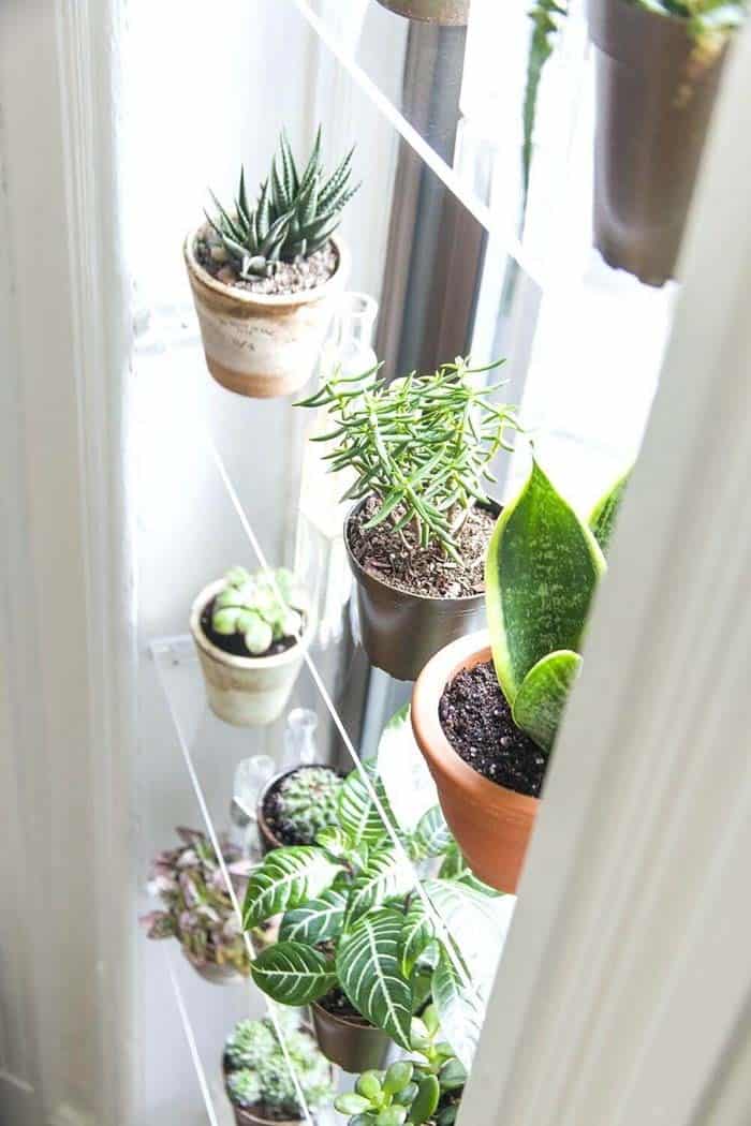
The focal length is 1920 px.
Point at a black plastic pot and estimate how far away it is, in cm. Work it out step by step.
Pixel: (410, 620)
Edge pixels: (358, 604), (482, 628)
Apparent size = √((482 - 358)² + (628 - 604)²) = 126 px
Real size ≈ 8.0 cm
Depth = focal length · real size / apparent size = 1920 · 8.0 / 126 = 121.9 cm
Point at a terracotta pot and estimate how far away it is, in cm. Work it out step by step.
Pixel: (461, 786)
Edge pixels: (435, 655), (504, 890)
Apparent size = √((504 - 435)² + (890 - 655)²) = 245 px
Real size ≈ 13.4 cm
Depth = focal length · real size / apparent size = 1920 · 13.4 / 245 = 105.0 cm
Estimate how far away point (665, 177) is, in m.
0.864
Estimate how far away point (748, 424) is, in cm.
73.5
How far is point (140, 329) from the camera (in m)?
1.527
